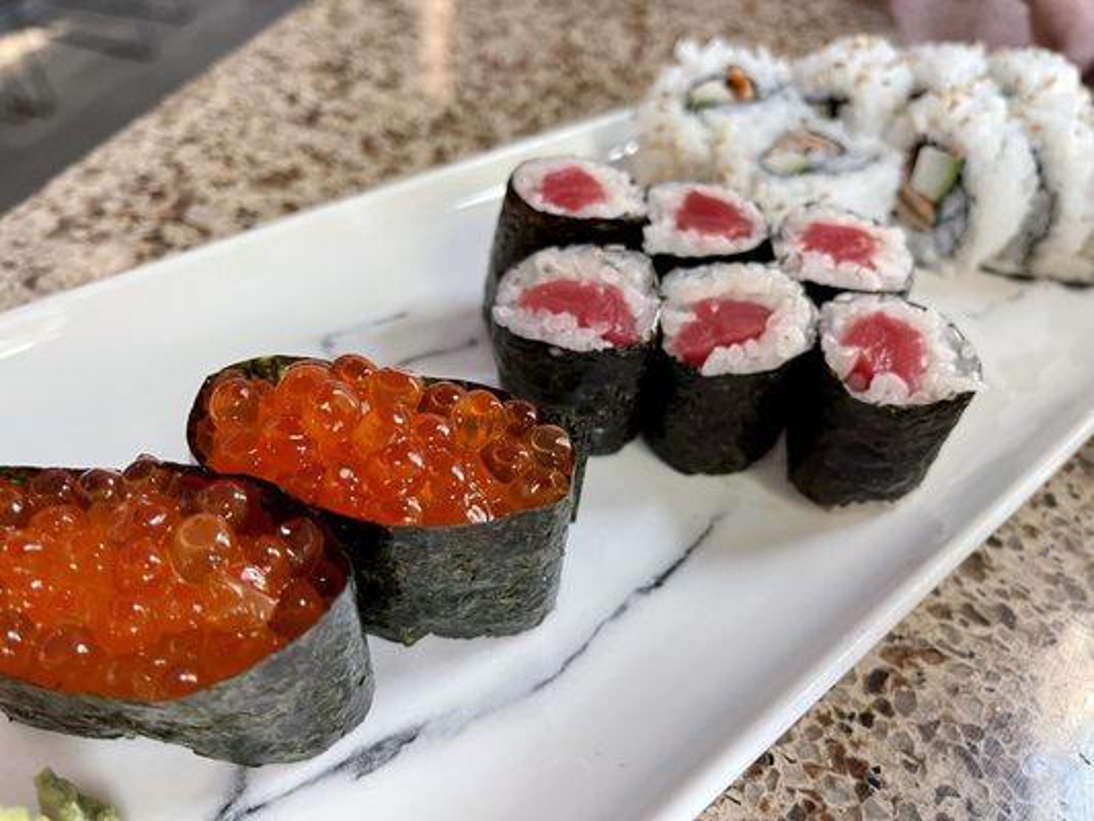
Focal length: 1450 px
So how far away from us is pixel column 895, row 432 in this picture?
22.8 cm
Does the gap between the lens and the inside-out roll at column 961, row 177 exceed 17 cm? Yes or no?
yes
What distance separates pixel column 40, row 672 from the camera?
18.3 cm
